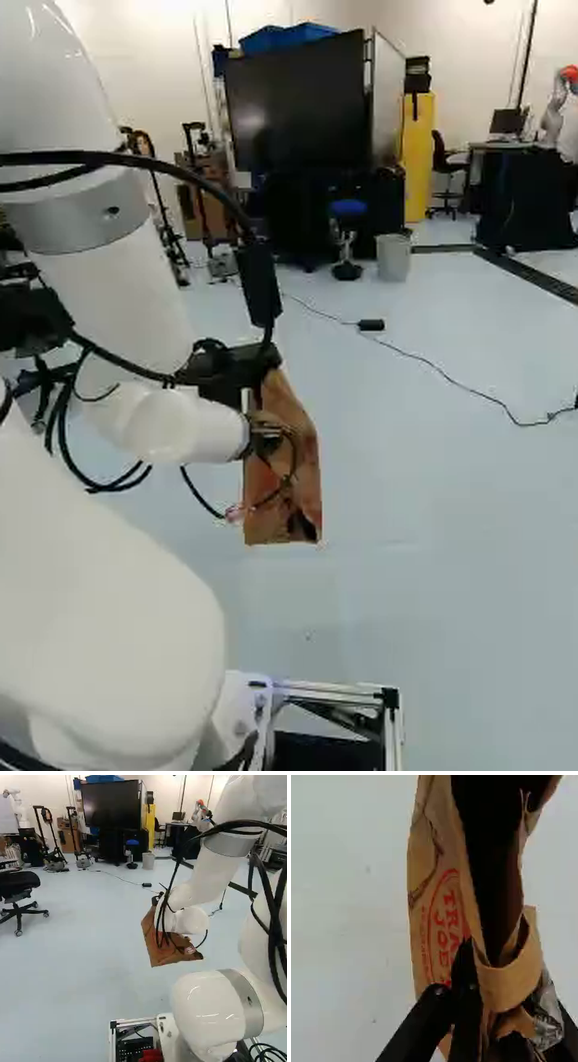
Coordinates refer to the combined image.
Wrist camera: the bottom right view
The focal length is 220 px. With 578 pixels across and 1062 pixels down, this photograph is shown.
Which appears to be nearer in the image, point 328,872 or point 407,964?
point 407,964

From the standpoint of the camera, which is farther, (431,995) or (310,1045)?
(310,1045)

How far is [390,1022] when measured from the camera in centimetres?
84.6

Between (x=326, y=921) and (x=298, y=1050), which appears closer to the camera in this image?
(x=298, y=1050)

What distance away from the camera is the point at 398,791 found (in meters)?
1.165

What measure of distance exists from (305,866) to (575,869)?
1.222m

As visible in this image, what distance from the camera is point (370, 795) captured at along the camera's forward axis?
1.159 meters

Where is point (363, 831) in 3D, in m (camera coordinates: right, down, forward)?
(-0.317, -0.405, 1.092)

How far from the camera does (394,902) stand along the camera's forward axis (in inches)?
38.59

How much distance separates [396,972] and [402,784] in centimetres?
94.5

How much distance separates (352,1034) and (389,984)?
181 millimetres

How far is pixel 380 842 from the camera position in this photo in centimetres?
107.2

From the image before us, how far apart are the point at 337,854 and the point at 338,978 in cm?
51.5

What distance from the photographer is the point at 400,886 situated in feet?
3.281

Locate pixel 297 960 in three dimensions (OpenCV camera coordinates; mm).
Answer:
(-470, 143, 932)

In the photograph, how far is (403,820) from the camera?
1.105 metres

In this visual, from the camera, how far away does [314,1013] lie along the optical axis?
876mm
